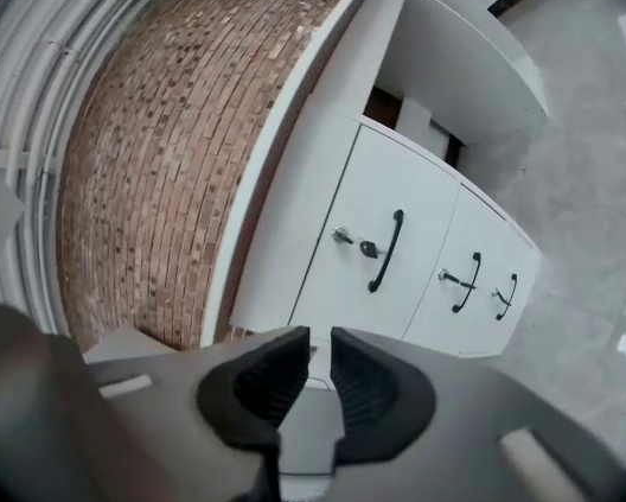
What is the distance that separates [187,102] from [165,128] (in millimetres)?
176

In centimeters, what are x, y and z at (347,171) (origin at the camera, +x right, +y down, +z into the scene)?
(4.6, -10.4, 21.9)

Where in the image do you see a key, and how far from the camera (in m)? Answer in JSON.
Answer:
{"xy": [369, 249], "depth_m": 0.234}

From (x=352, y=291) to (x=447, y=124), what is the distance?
101.6cm

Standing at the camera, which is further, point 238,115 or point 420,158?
point 238,115

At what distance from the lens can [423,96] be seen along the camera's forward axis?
0.558 metres

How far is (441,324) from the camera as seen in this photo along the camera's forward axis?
28.3cm

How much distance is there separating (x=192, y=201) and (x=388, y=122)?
997 millimetres

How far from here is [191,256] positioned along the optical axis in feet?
2.572

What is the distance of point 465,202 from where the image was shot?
24.4 centimetres

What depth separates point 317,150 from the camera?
211mm

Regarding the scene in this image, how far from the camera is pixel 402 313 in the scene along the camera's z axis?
0.873 feet

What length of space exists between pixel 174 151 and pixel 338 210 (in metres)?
0.944

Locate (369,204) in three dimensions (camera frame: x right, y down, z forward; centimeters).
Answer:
(7.6, -6.2, 23.0)

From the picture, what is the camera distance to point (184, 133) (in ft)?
2.161

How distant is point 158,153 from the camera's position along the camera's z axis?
2.178 ft

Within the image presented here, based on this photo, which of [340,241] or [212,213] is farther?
[212,213]

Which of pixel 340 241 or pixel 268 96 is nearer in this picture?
pixel 340 241
